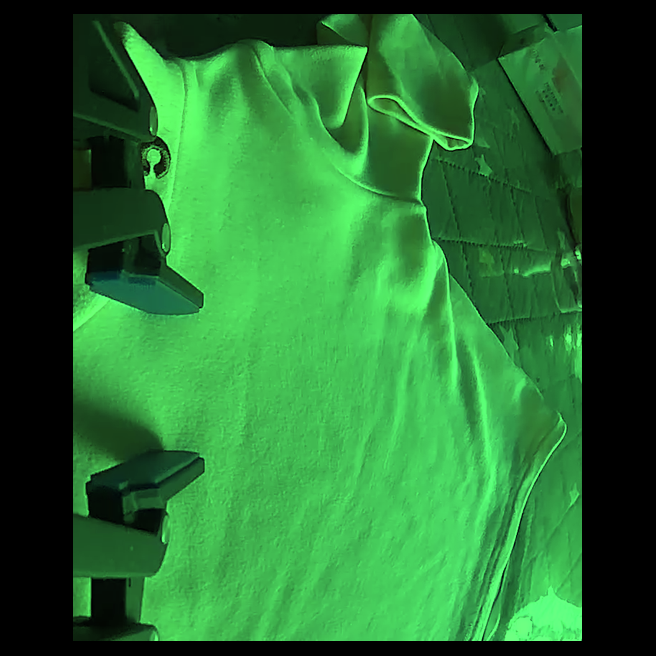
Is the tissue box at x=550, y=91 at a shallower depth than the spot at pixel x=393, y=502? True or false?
False.
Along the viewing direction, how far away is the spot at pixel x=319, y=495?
21.1 centimeters.
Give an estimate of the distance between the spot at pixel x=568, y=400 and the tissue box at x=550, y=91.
30.3 centimeters.
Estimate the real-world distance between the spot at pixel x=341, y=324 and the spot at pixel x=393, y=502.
8.9 centimeters.
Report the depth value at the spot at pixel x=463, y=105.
29.7 centimeters.
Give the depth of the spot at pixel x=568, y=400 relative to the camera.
44.0 centimeters.
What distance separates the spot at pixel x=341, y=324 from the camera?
23.6 centimeters.
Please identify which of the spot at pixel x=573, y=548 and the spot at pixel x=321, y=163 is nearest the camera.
The spot at pixel x=321, y=163.
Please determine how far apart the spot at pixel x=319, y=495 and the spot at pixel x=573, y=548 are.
33.8 centimeters.
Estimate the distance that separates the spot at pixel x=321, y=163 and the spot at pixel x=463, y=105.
12.6 centimeters.
